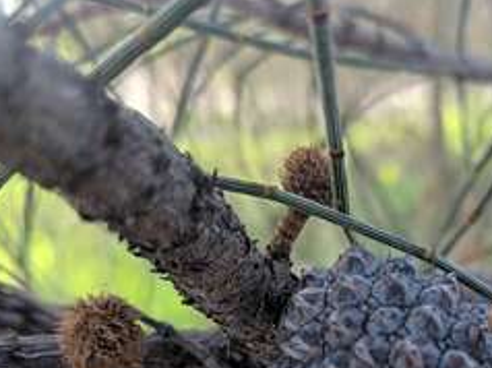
Q: Hey, how wide's the small brown cone at 306,187? (Unit: inches) Digits only.
A: 0.2
Q: How far is the small brown cone at 306,187 from where the picture was taken? (Unit: inches) Digits only.
A: 5.9
Q: Please tell me how long the small brown cone at 306,187 is. (Unit: inches) Digits only.
A: 0.5
